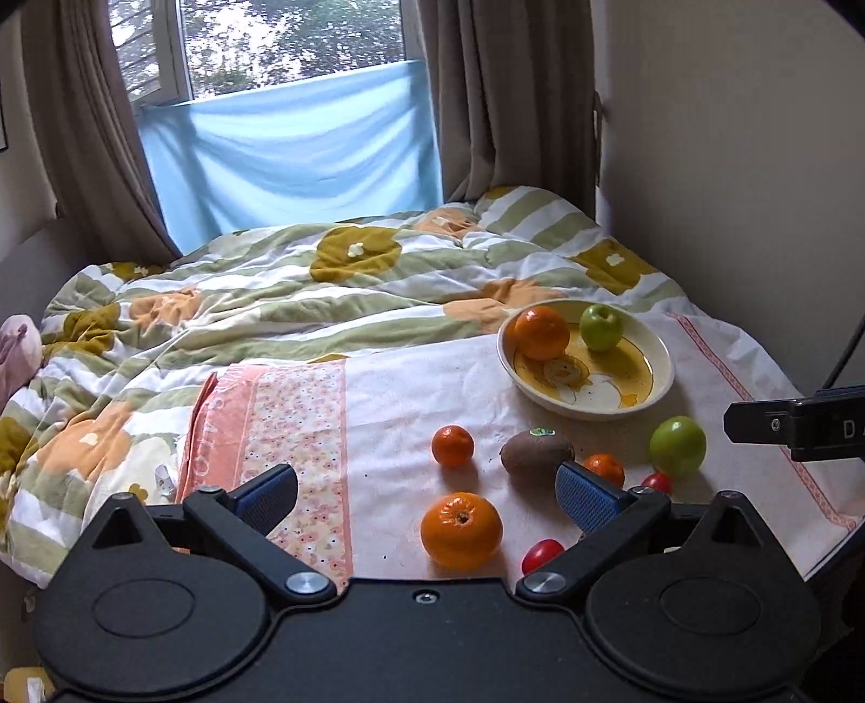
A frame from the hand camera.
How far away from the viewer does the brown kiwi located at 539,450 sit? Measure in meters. approx. 0.313 m
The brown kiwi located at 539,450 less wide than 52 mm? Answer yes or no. yes
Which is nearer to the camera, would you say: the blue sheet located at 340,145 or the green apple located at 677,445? the green apple
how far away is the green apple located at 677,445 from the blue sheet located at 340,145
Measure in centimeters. approx. 154.4 cm
